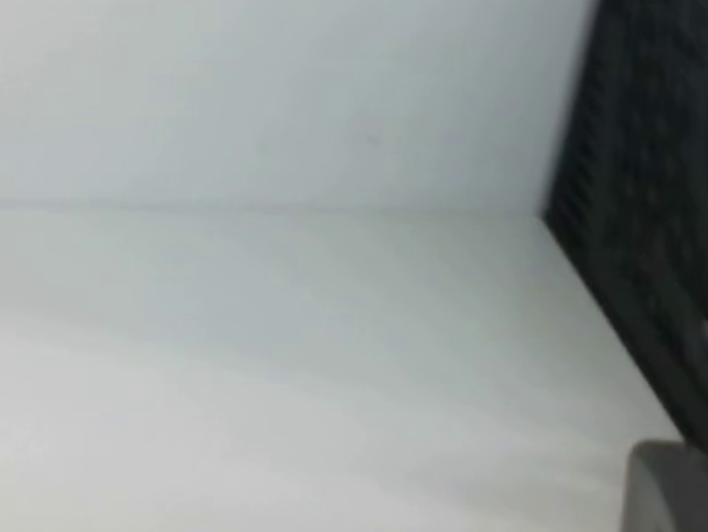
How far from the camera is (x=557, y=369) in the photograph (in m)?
0.59

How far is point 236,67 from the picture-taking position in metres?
0.61

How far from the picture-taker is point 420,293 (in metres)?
0.64

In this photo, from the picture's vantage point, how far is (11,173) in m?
0.62

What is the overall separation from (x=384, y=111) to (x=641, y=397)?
220 mm

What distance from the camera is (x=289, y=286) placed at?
2.041 ft

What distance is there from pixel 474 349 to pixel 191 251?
0.589 feet

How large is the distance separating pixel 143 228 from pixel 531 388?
253mm

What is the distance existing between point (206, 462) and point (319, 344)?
0.367 feet

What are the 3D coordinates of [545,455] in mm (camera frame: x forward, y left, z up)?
(532, -93, -93)

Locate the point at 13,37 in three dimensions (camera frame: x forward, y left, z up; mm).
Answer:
(571, 186, 125)

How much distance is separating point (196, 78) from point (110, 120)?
2.22 inches

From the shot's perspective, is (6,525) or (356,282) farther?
(356,282)

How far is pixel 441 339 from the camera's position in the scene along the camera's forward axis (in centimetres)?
60.1

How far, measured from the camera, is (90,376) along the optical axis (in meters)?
0.53

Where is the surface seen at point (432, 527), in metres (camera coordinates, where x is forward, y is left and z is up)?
(0.480, -0.035, -0.116)

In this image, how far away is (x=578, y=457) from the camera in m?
0.54

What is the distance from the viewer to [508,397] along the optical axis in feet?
1.86

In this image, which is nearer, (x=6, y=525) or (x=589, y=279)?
(x=6, y=525)

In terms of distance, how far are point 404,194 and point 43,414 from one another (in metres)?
0.28

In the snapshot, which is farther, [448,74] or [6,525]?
[448,74]
